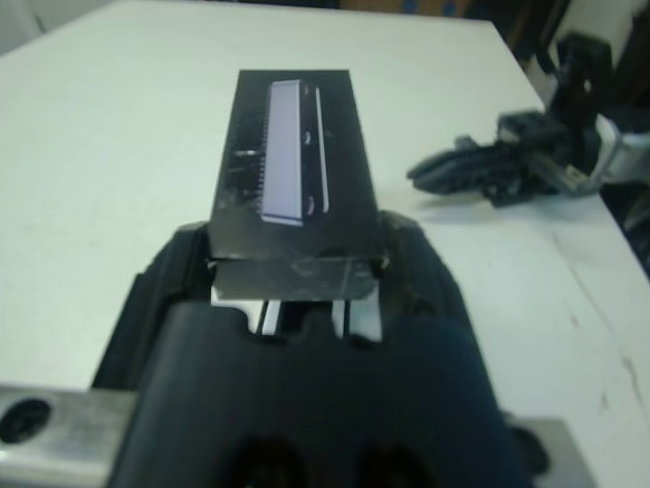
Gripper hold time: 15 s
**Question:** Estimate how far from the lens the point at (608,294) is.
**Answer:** That's 236 mm.

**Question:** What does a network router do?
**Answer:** Forwards data between networks.

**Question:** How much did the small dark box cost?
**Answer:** The photo doesn't show a price, so I can't tell.

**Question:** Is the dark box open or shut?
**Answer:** It looks shut.

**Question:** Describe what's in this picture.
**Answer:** A black gripper holds a small dark box with a picture printed on top over a white table, with another robot gripper off to the right.

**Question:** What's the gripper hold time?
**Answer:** It's 15 s.

